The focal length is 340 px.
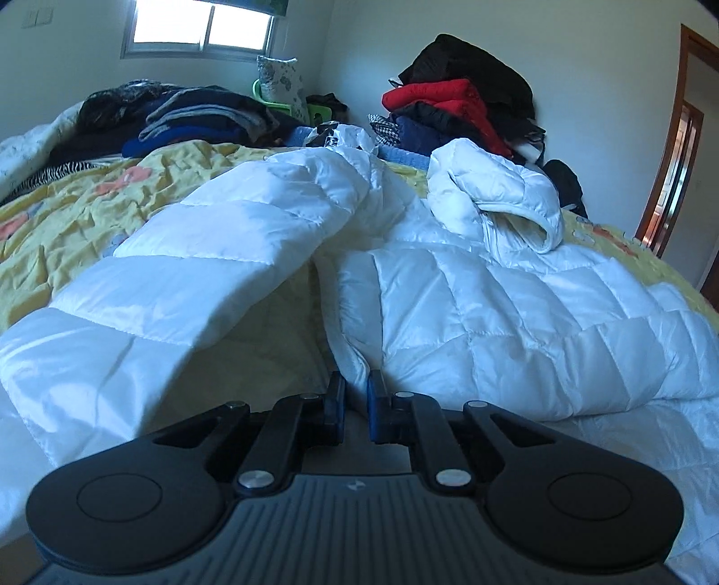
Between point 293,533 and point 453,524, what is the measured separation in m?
0.03

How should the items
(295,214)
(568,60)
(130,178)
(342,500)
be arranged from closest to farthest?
(342,500), (295,214), (130,178), (568,60)

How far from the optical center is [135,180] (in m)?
0.34

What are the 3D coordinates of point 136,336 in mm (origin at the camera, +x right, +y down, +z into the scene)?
(-78, 13, 102)

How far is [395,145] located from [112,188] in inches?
54.40

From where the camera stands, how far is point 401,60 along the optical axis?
1.97 meters

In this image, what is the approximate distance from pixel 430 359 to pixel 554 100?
2.23m

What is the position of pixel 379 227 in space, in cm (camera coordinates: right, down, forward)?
(1.9, -5.7, 26.4)

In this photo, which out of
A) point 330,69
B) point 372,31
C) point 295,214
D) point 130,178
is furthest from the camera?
point 330,69

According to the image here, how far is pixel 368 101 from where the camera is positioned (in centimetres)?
225.3

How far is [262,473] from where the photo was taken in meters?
0.06

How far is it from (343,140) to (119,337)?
75.9 centimetres

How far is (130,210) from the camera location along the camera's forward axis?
28.0cm

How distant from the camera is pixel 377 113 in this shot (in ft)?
7.39

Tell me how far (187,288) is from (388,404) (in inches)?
3.37

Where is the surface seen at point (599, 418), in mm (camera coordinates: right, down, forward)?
(132, 64, 138)

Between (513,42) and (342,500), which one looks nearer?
(342,500)

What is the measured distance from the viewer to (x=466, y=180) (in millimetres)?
326

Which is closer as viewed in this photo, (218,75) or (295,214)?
(295,214)

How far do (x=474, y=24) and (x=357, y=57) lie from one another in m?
0.97

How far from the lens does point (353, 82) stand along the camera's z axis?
225.0cm

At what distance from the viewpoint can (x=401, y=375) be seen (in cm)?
14.1

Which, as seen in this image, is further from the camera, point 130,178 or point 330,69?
point 330,69
